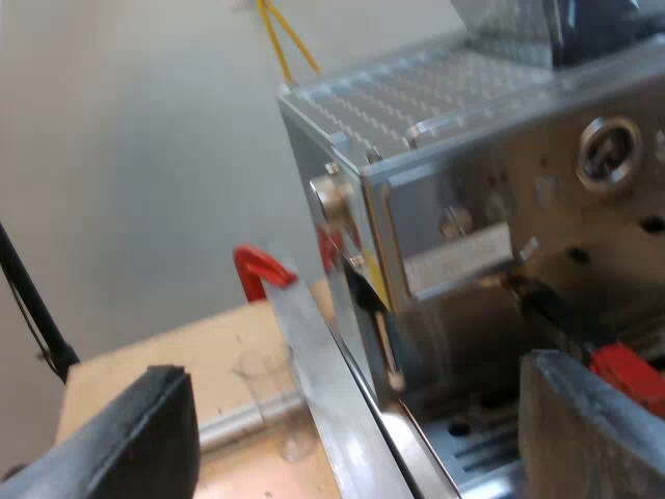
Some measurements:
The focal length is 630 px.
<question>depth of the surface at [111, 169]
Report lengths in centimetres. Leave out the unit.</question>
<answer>121.5</answer>
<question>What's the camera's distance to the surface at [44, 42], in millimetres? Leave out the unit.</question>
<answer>1090</answer>
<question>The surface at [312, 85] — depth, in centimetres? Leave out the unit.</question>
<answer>50.4</answer>
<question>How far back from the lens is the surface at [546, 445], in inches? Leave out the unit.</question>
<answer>4.2</answer>
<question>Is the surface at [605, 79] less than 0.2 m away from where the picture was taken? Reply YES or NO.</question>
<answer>NO</answer>
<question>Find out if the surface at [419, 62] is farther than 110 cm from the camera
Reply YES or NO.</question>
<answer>NO</answer>
